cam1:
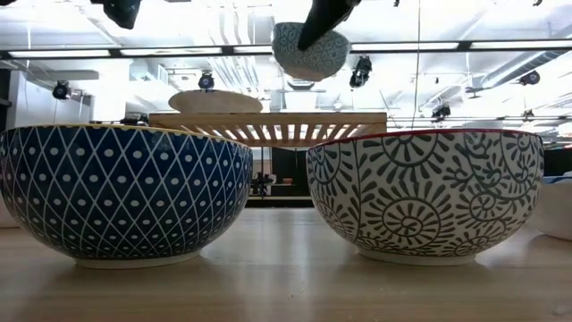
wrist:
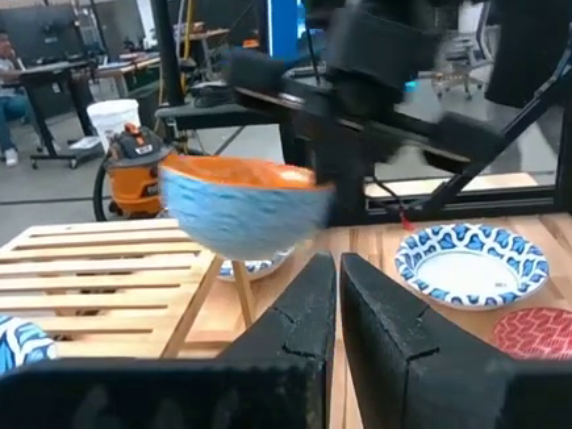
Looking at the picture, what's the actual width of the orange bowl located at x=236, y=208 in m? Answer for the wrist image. 0.106
